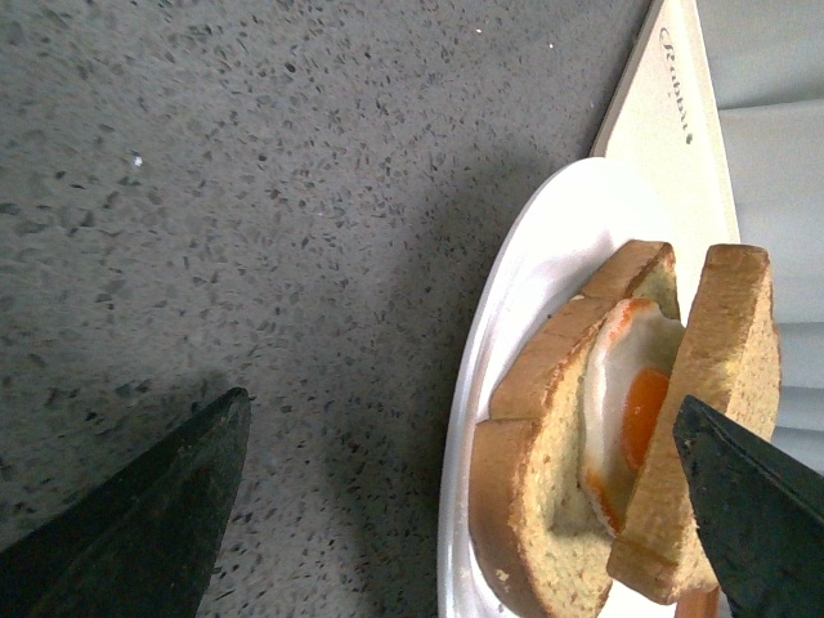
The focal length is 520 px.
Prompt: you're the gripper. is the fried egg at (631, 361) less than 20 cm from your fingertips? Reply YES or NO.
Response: YES.

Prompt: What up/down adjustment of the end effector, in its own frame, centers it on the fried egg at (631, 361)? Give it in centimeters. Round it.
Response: The gripper should go 4 cm down.

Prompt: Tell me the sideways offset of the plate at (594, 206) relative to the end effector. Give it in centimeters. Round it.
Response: Approximately 6 cm to the right.

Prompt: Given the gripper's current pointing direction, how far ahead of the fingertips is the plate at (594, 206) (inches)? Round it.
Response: Something like 4 in.

